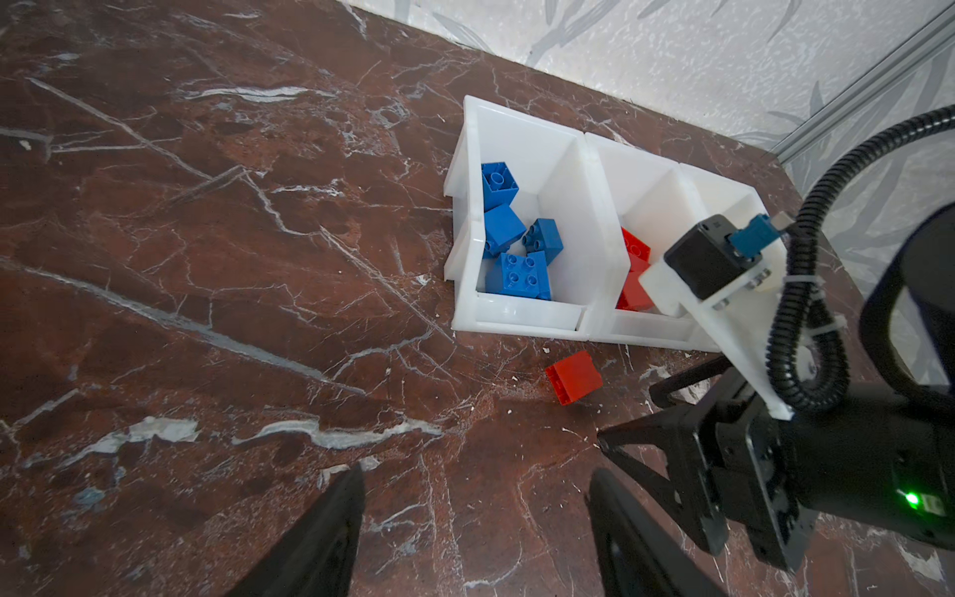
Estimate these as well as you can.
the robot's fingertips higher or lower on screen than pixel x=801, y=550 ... Higher
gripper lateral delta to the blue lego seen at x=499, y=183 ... Right by 2.5 centimeters
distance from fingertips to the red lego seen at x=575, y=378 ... 20.4 centimeters
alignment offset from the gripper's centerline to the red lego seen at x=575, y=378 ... Right by 8.5 centimeters; down by 9.5 centimeters
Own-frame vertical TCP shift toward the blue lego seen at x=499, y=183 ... Up
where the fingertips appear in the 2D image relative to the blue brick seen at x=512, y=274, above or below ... Below
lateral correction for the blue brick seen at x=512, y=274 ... Right by 3.2 centimeters
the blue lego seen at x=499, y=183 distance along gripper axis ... 26.4 centimeters
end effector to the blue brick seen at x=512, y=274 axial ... 18.6 centimeters
